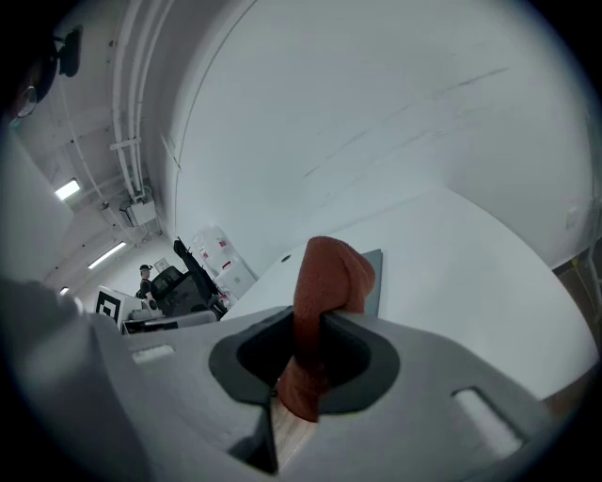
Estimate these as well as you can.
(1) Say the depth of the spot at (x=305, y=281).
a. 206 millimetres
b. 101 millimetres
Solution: b
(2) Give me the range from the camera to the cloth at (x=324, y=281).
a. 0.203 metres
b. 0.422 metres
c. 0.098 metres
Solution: c
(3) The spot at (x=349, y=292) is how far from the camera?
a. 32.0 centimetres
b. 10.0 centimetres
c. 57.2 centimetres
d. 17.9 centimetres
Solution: b
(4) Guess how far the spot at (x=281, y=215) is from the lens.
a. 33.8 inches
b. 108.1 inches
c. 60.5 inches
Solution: a
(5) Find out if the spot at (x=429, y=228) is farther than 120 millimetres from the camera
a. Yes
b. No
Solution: a
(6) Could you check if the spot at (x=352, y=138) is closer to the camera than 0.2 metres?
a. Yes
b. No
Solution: b
